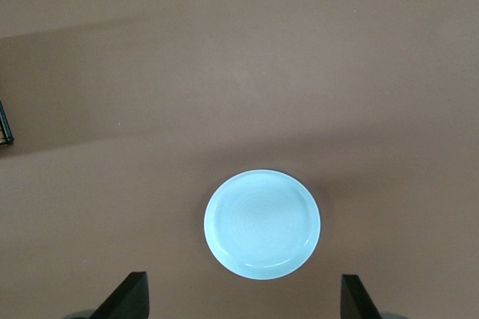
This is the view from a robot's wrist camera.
Query: Is the light blue plate located at (262,217) small enough across to fit a 0.4 m opening? Reply YES or NO.
Result: YES.
Query: Range to the light blue plate located at (262,217)? I need it in meters. Leave out the unit.
Result: 0.536
